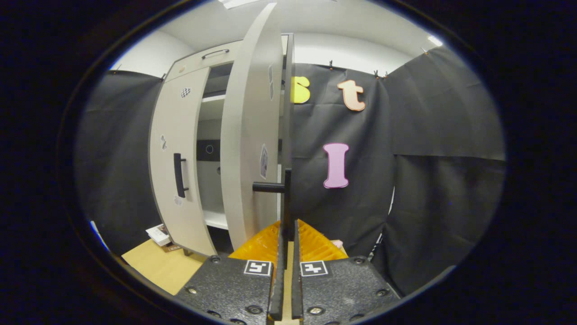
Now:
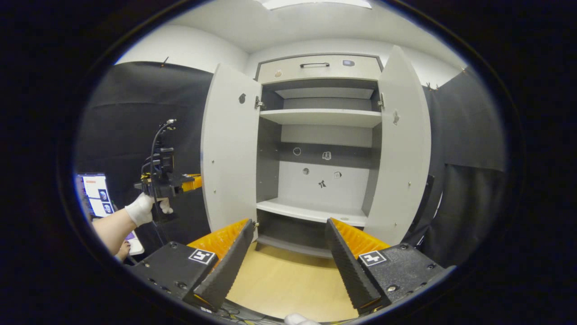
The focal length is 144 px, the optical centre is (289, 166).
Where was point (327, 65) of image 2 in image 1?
[226, 51]
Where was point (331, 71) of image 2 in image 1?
[227, 57]
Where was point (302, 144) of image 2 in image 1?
[214, 140]
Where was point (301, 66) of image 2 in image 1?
[203, 57]
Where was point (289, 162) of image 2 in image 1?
[203, 162]
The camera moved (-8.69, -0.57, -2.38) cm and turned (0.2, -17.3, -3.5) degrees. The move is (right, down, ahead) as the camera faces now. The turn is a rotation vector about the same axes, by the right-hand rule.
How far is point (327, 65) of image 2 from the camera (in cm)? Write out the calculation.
In image 1: (226, 51)
Lens distortion: too large to triangulate
Depth by eye ≈ 15.5 cm
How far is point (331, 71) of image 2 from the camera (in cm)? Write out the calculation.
In image 1: (227, 57)
Lens distortion: too large to triangulate
Depth by eye ≈ 15.5 cm
